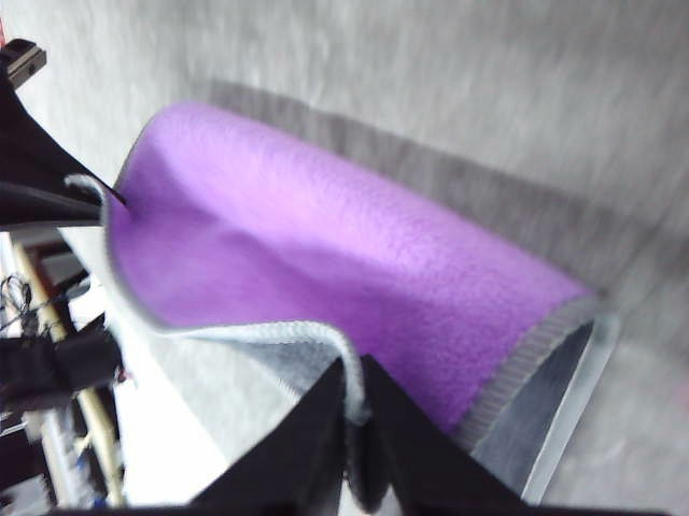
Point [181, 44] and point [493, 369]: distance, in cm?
~24.8 cm.
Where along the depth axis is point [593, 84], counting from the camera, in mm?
~113 mm.
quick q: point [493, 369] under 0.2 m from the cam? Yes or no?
Yes.
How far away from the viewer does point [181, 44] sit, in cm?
~27.3 cm.
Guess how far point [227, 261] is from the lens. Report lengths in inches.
~8.0 in.
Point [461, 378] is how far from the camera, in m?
~0.126 m.
